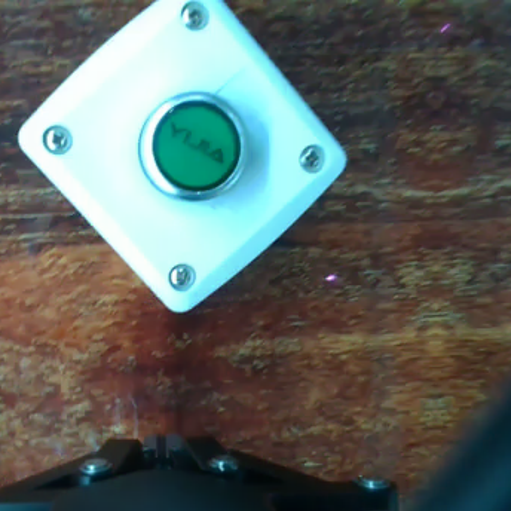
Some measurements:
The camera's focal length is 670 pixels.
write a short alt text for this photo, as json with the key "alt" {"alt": "a white box with a round green button on a brown wood-look surface, seen from above"}
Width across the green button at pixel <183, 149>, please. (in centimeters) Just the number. 2.4
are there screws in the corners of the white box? yes, there's a screw in each corner.
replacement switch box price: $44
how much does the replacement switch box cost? $44
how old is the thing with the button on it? can't tell from the photo
